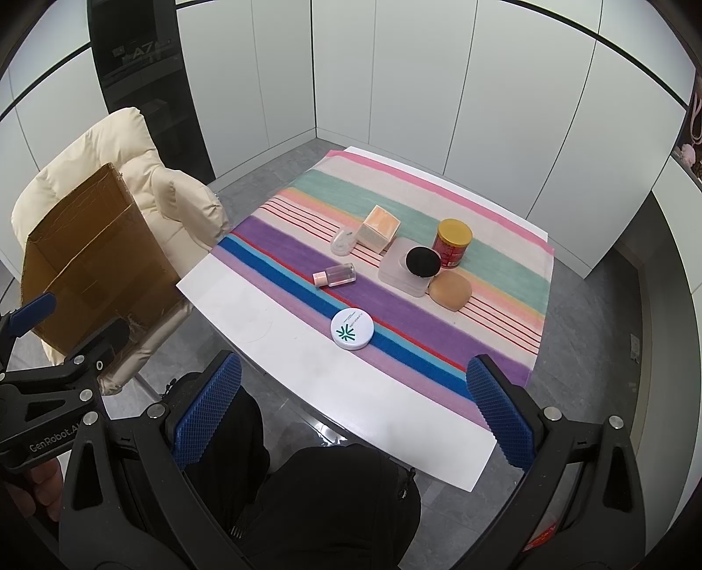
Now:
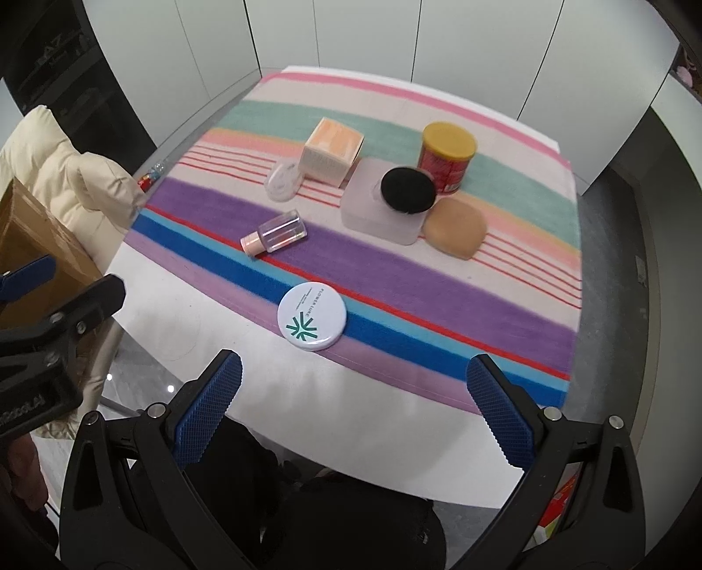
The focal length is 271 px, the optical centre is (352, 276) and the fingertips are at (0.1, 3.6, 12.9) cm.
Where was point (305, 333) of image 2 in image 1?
[347, 337]
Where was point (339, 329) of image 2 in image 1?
[367, 339]
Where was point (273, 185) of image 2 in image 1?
[336, 244]
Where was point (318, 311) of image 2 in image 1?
[357, 325]
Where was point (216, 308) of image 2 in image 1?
[286, 314]
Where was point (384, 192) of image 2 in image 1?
[407, 262]
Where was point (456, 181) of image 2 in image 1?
[456, 260]
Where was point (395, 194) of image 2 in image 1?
[414, 264]
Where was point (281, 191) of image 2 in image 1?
[341, 249]
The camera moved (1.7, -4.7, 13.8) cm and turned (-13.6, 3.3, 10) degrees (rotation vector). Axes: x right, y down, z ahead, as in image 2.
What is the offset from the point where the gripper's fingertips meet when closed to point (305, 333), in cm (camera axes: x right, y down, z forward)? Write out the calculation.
In image 1: (347, 337)
Lens distortion: small
Corrected for the turn = (347, 337) rotated by (13.6, -3.3, -10) degrees = (337, 273)
Shift in y = 273 - 333 = -60 px
Pixels from centre = 273 - 276 = -3 px
Depth = (focal length × move down - pixels from centre × move ahead) / shift = (271 × (-4.7) - (-3) × 13.8) / (-60) = (-1273.7 - (-41.4)) / (-60) = -1232.3 / (-60) = 20.5 cm
Right of the camera ≈ -3.7 cm
Down from the camera ≈ 4.5 cm
From the fingertips = (right, down, depth) - fingertips = (-3.7, 4.5, 20.5) - (0.1, 3.6, 12.9) = (-3.8, 0.9, 7.6) cm
If I closed now, would that point be between the fingertips? no
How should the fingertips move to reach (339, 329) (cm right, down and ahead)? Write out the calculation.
In image 1: (367, 339)
Lens distortion: small
Corrected for the turn = (367, 339) rotated by (13.6, -3.3, -10) degrees = (356, 272)
Shift in y = 272 - 329 = -57 px
Pixels from centre = 272 - 276 = -4 px
Depth = (focal length × move down - pixels from centre × move ahead) / shift = (271 × (-4.7) - (-4) × 13.8) / (-57) = (-1273.7 - (-55.2)) / (-57) = -1218.5 / (-57) = 21.4 cm
Right of the camera ≈ -1.0 cm
Down from the camera ≈ 4.3 cm
From the fingertips = (right, down, depth) - fingertips = (-1.0, 4.3, 21.4) - (0.1, 3.6, 12.9) = (-1.1, 0.7, 8.5) cm
If I closed now, would that point be between the fingertips? no
